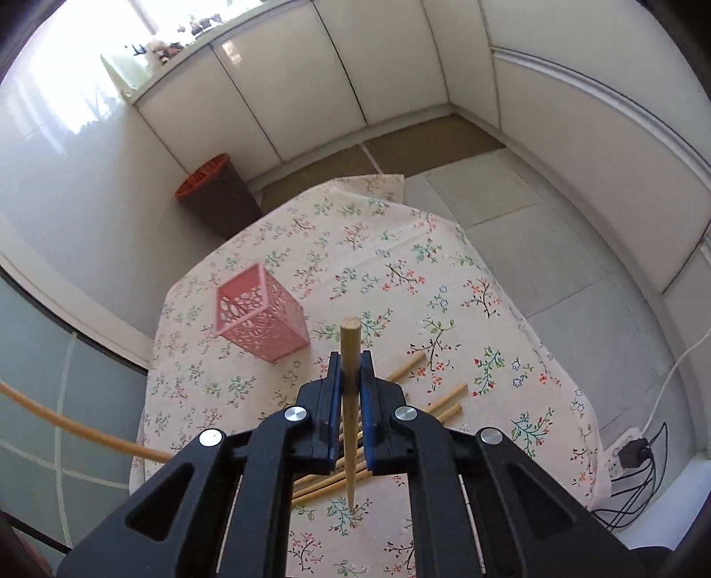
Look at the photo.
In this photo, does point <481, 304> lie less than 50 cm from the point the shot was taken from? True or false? True.
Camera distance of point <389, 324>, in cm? Approx. 32.0 cm.
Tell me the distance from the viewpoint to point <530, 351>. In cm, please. Approx. 24.1 cm.
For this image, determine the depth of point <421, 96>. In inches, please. Approx. 36.7 in.
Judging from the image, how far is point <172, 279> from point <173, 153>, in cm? Approx. 60.6 cm.
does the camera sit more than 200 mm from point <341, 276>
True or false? True.
